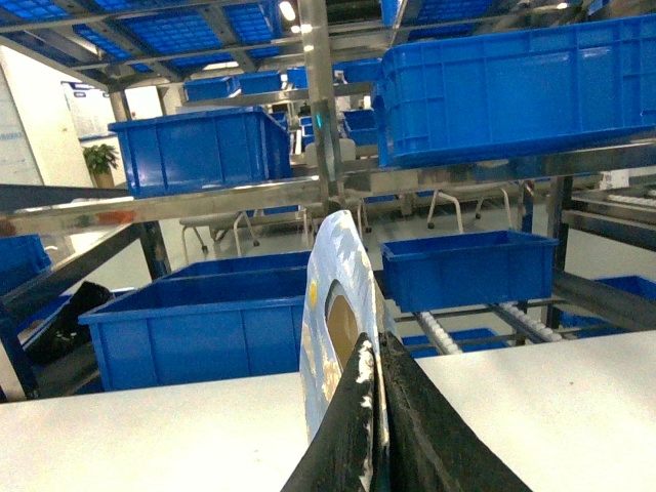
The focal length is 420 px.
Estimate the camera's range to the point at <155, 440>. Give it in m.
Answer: 0.647 m
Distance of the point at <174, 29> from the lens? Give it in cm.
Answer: 95.1 cm
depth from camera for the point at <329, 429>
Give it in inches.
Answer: 2.7 in
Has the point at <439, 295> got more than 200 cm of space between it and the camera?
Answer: no
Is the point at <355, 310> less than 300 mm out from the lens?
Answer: yes
